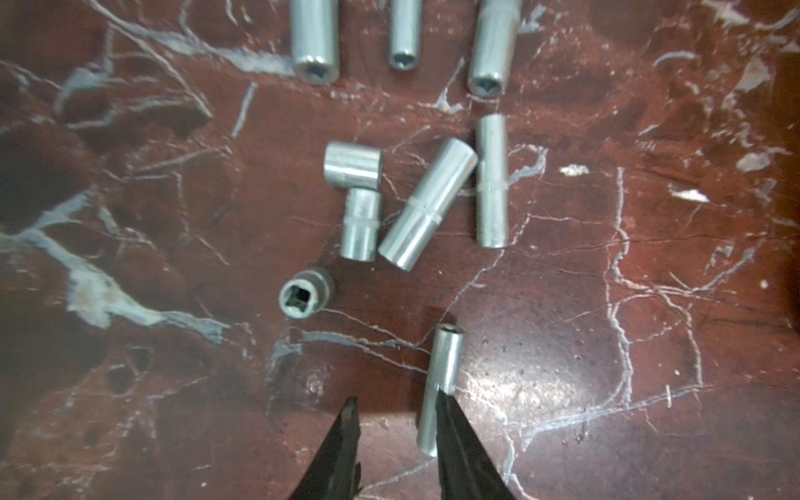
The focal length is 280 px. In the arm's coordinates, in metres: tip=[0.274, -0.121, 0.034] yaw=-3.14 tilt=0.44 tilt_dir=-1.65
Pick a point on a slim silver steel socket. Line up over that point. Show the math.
Slim silver steel socket: pixel (309, 26)
Spot straight below the gripper: (397, 375)
Offset right in the picture ~ -0.031 m
Offset up in the picture ~ 0.121 m
Picture right, in the arm's axes = (cos(yaw), sin(yaw)) = (cos(-3.14), sin(-3.14)) = (-1.000, -0.002)
Picture up, in the arm's axes = (-sin(yaw), cos(yaw)) = (0.002, -1.000)
Move = offset right * picture right + offset up * picture up = -0.031 * (-1.000, -0.002) + 0.121 * (0.002, -1.000) = (0.031, -0.121) m
Target = tip + move = (0.274, -0.121) + (0.031, -0.121) = (0.305, -0.242) m
Distance to move = sqrt(0.031**2 + (-0.121)**2) = 0.125 m
Lined up before the move (within 0.02 m)? 0.125 >= 0.02, so no
